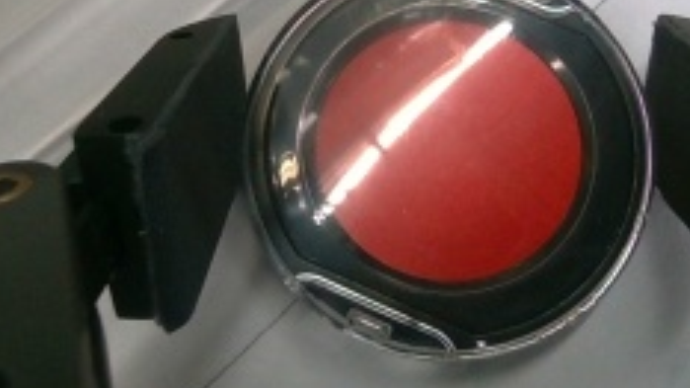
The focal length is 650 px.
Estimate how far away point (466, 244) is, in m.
0.094
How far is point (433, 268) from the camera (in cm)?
9.3
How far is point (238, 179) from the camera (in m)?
0.096
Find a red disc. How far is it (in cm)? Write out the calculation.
Pixel: (448, 131)
Edges: (315, 152), (581, 152)
Apparent size = 581 - 315 = 266 px
Physical size ≈ 3.7 cm
Distance = focal length · physical size / apparent size = 650 · 3.7 / 266 = 9.0 cm
